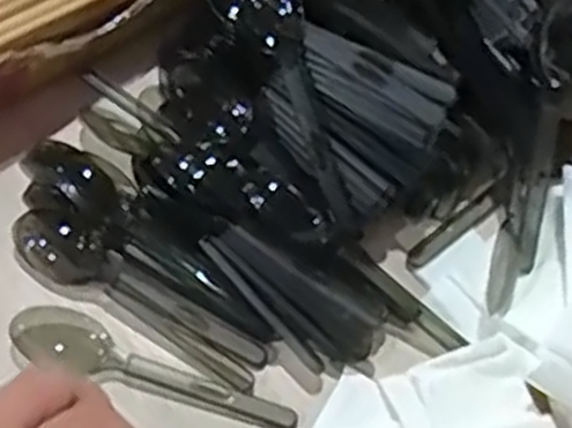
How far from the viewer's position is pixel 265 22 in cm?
41.5

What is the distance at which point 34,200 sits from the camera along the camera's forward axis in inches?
16.59

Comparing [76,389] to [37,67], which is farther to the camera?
[37,67]

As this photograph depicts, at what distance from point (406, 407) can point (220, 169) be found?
140 millimetres

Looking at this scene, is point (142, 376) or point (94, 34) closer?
point (142, 376)

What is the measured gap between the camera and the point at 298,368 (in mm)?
411

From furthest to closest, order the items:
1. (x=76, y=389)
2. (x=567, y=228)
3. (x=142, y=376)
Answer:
(x=567, y=228)
(x=142, y=376)
(x=76, y=389)

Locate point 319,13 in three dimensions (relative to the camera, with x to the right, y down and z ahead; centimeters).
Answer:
(1.6, -9.5, 43.3)

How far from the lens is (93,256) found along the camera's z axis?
1.357 ft

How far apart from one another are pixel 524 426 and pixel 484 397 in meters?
0.02

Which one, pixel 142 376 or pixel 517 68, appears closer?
pixel 142 376

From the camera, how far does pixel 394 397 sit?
1.320 ft

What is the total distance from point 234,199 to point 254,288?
0.141ft

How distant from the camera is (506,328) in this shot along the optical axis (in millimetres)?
420

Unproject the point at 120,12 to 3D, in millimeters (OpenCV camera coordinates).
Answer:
(-82, -100, 449)

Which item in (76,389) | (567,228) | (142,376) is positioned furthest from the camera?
(567,228)

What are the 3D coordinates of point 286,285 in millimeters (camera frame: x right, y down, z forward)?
(0, 33, 416)

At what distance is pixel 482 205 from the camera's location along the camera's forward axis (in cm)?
46.1

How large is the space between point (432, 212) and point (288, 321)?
9.7 cm

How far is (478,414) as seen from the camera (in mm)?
392

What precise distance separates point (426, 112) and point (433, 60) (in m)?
0.03

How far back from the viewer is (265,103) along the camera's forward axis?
0.43 m

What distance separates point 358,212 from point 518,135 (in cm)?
9.4
